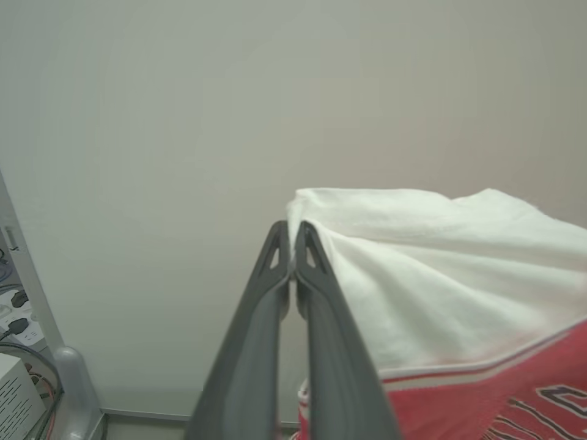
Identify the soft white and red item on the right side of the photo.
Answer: It is a piece of fabric, possibly a garment or a towel.
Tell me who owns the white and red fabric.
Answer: Can't tell from the photo.
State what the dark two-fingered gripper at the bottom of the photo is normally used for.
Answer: It is normally used for grasping and holding objects.
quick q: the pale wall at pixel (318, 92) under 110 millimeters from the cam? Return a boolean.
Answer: False
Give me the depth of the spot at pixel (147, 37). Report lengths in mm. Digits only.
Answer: 232
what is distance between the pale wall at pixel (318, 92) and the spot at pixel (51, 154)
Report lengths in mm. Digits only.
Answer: 268
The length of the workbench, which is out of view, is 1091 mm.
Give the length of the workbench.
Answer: The workbench is 1091 mm long.
